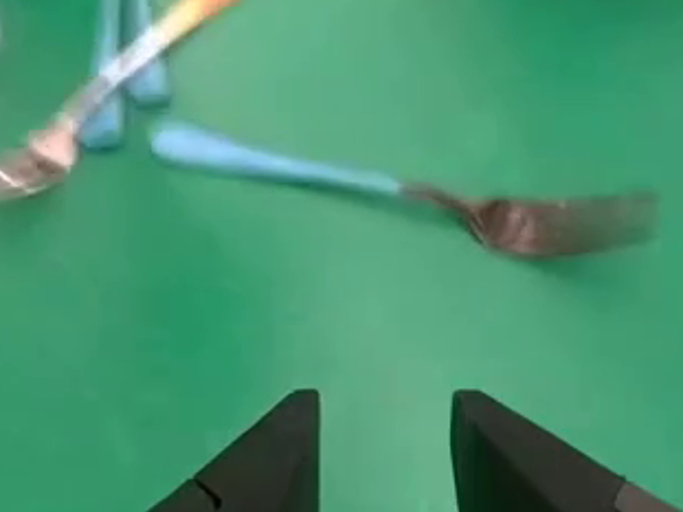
- the spot at pixel [554, 25]/the spot at pixel [139, 352] farther from lens: The spot at pixel [554, 25].
- the spot at pixel [534, 497] depth estimate: 7.2 centimetres.
- farther from viewpoint the spot at pixel [416, 198] vs the spot at pixel [514, 403]: The spot at pixel [416, 198].
- the spot at pixel [376, 302] depth estimate: 26.5 centimetres.
